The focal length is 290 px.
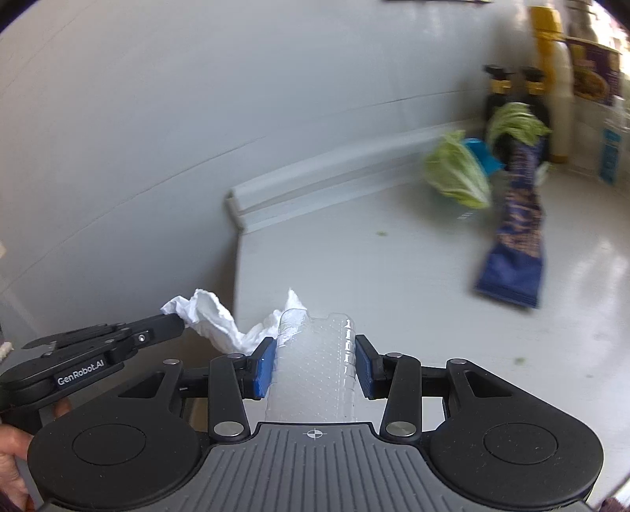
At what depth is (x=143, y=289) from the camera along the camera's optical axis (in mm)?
448

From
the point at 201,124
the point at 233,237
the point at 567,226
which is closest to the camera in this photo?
the point at 567,226

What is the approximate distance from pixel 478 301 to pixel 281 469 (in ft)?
0.701

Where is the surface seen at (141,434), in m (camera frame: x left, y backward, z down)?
(0.038, -0.048, 0.035)

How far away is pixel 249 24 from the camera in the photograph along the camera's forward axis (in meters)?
0.239

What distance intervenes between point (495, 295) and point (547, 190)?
207 millimetres

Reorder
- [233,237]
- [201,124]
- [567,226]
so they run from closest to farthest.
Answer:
[567,226]
[201,124]
[233,237]

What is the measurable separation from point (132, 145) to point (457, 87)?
44.2 cm

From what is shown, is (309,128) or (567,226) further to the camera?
(309,128)

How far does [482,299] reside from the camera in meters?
0.210

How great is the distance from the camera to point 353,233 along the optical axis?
1.039ft

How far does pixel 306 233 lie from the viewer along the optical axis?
0.341m

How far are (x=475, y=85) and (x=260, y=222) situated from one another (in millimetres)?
367

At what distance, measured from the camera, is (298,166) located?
0.355 m

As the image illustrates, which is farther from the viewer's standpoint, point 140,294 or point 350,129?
point 140,294

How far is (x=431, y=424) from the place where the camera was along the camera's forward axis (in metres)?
0.153

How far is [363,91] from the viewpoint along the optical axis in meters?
0.310

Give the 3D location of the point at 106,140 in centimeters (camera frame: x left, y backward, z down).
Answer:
(27.7, -28.2, -17.1)

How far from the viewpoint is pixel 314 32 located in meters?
0.258

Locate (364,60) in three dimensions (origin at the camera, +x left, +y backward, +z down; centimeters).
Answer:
(-5.7, -28.6, -25.4)

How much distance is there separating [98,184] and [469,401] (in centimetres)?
45.7

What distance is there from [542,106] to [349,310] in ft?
1.264
